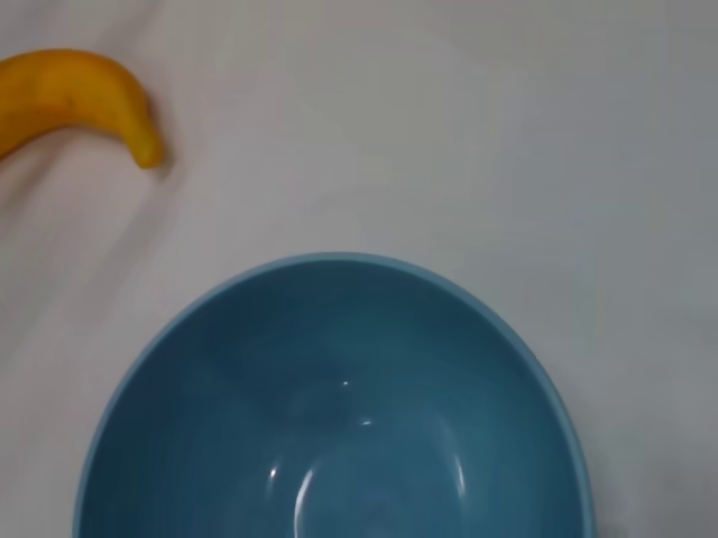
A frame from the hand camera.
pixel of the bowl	338,416
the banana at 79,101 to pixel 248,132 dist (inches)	3.2
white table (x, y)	471,135
